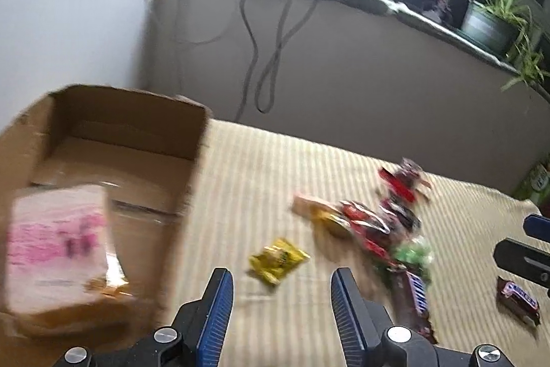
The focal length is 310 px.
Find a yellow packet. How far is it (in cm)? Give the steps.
Position in the image: (278, 259)
Edge pixels: (264, 247), (287, 275)
Apparent size = sqrt((287 - 264)^2 + (275 - 247)^2) = 36 px
True size: about 2.9 cm
Distance from the camera = focal length * true size / apparent size = 310 * 2.9 / 36 = 25.0 cm
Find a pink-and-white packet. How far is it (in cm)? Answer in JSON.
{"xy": [56, 255], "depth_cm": 14.6}
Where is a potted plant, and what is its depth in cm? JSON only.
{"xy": [496, 12], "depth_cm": 52.5}
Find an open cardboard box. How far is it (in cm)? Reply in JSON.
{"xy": [168, 184], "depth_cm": 26.4}
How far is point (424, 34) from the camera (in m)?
0.554
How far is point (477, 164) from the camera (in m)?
0.787
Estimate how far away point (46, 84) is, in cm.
26.3
